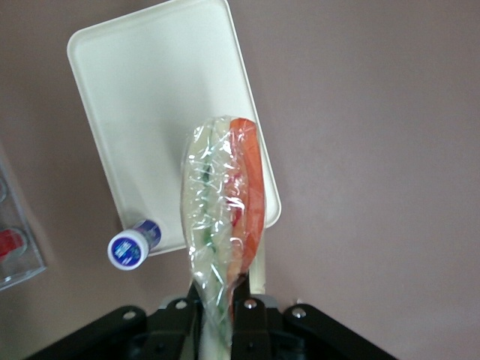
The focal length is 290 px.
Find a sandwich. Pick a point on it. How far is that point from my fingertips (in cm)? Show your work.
Where the fingertips would meet: pixel (225, 279), depth ~ 15.5 cm
Sandwich: pixel (223, 203), depth ~ 13.4 cm
Ahead = object depth - fingertip depth = 13.4 - 15.5 = -2.1 cm
Right of the fingertips ~ 0.1 cm
Down from the fingertips ~ -4.3 cm
Total distance = sqrt(ahead**2 + right**2 + down**2) = sqrt((-2.1)**2 + 0.1**2 + (-4.3)**2) = 4.8 cm
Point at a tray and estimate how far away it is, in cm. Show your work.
Location: (160, 113)
Opposite edges: (97, 149), (252, 99)
Span in the image = sqrt((252 - 97)**2 + (149 - 99)**2) = 163 px
Real span ~ 26.9 cm
Depth = focal length * real span / span in the image = 290 * 26.9 / 163 = 47.9 cm
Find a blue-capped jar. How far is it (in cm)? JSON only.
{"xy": [132, 246], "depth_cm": 41.0}
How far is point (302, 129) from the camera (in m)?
0.46
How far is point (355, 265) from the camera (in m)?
0.48
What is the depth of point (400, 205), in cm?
46.6
